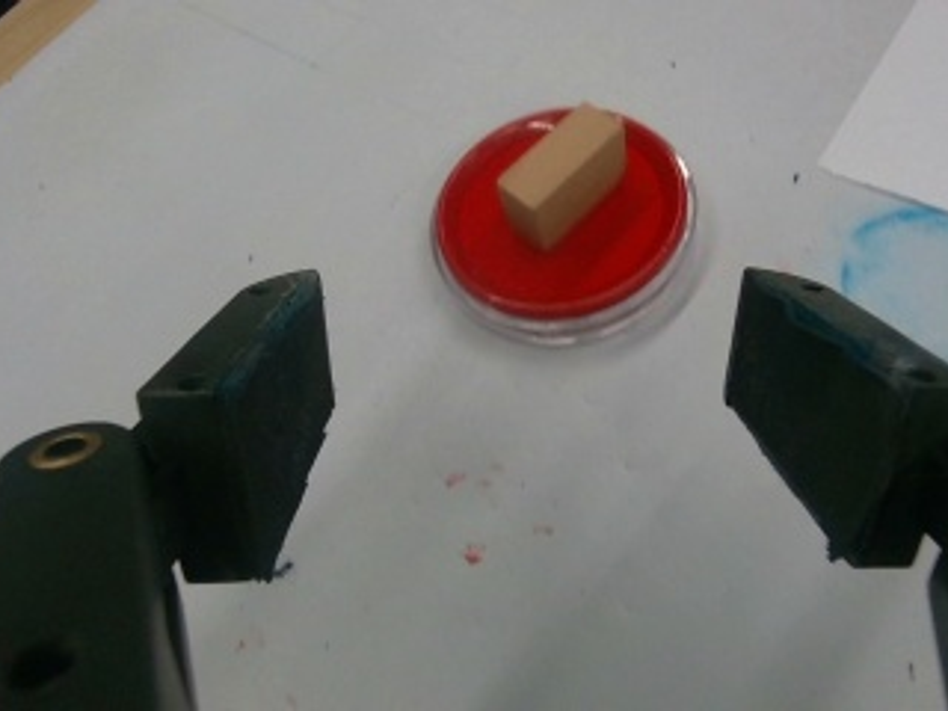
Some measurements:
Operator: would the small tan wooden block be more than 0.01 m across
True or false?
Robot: True
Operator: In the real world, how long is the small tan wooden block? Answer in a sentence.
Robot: The physical length of the small tan wooden block comes to roughly 0.040 m.
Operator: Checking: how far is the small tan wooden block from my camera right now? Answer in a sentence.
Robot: Looking through the camera, the small tan wooden block is about 0.169 m away.
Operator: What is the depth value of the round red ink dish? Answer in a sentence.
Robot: From where the picture was taken, the round red ink dish is about 0.189 m away.
